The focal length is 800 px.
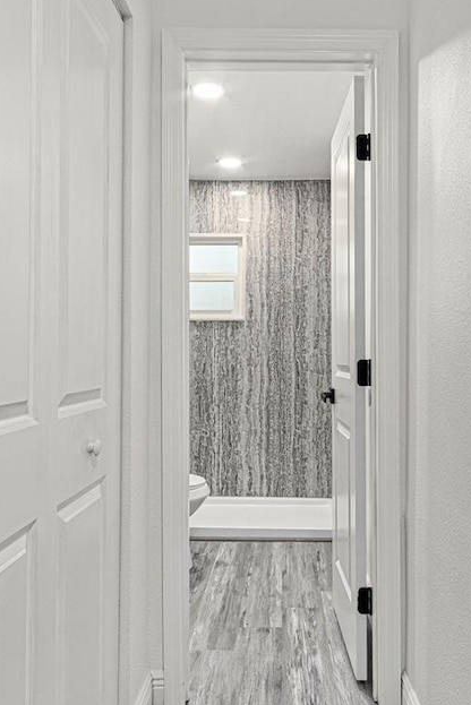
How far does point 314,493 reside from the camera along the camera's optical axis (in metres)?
5.68

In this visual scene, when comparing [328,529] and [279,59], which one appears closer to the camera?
[279,59]

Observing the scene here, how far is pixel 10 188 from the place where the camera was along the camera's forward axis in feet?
4.46

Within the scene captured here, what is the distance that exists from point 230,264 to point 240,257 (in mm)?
93

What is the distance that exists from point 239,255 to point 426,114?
142 inches

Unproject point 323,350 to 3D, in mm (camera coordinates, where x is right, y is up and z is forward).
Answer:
(630, 16, 5686)

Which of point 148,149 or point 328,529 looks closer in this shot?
point 148,149

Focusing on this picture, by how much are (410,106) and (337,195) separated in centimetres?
92

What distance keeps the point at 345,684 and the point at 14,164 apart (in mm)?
2164

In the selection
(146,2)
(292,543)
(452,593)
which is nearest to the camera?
(452,593)

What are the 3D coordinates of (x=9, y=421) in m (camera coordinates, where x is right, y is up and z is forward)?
(-0.38, -0.12, 1.38)

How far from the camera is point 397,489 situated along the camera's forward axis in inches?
99.9

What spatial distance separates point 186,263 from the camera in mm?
2591

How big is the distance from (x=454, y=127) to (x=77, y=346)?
101cm

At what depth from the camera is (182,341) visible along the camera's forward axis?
8.52 ft

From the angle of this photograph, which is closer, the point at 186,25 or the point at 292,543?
the point at 186,25

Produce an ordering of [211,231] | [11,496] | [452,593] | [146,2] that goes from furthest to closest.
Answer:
[211,231] → [146,2] → [452,593] → [11,496]

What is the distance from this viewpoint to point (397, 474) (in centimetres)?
254

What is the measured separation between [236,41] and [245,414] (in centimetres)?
349

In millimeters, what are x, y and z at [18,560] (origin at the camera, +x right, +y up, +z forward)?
(-378, -364, 1419)

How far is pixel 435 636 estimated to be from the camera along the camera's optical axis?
6.70 feet

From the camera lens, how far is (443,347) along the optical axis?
195cm

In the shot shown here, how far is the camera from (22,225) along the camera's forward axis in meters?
1.42
